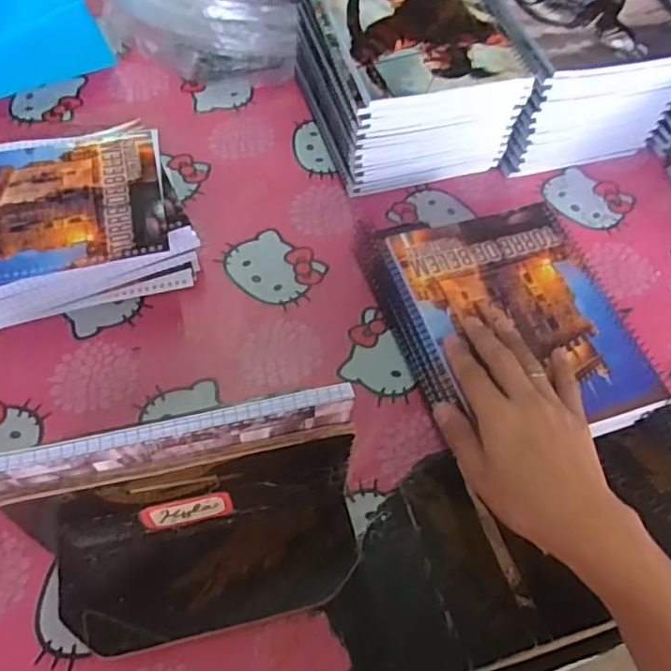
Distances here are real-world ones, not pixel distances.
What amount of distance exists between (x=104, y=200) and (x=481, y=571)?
1.353ft

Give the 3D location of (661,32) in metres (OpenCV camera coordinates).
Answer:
(0.296, -0.276, 0.585)

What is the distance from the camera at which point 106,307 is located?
21.49 inches

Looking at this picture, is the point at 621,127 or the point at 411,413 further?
the point at 621,127

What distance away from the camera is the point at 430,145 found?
59.6 cm

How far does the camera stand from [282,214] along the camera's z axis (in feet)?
2.016

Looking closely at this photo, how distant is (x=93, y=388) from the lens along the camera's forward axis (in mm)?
507

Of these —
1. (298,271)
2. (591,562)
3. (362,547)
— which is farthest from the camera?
(298,271)

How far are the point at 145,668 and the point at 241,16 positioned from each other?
601 millimetres

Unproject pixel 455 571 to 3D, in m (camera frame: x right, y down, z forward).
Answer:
(0.083, 0.164, 0.445)

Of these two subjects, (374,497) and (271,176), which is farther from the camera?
(271,176)

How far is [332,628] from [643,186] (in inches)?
20.45

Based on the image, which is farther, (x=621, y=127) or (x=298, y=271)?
(x=621, y=127)

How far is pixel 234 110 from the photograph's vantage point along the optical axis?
27.31 inches

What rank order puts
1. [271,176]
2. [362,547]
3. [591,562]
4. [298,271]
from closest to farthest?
[591,562], [362,547], [298,271], [271,176]

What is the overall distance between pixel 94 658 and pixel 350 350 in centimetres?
28.5

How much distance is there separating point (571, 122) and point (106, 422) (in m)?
0.497

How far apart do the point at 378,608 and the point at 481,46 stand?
472 millimetres

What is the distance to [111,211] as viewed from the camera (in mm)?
525

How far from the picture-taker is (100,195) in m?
0.534

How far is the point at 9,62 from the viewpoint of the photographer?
0.716m

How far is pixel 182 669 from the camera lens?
0.403 m

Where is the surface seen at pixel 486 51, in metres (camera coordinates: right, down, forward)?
(0.133, -0.250, 0.565)
